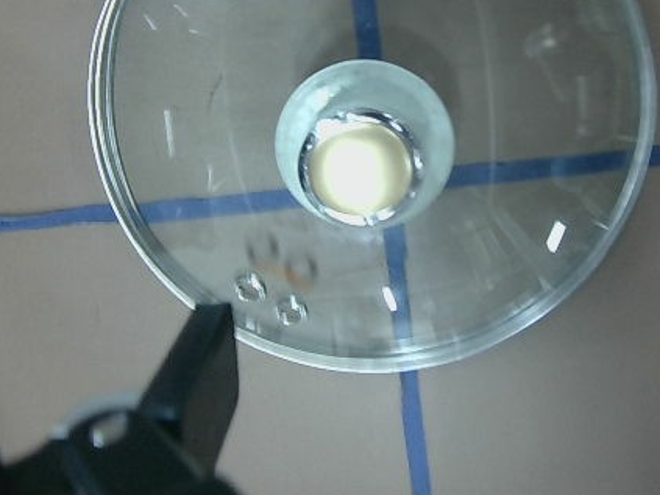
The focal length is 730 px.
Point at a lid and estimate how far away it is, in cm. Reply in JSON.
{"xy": [373, 86], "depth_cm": 26.7}
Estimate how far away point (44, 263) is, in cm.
33.6
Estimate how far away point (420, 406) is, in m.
0.361
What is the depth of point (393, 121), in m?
0.255
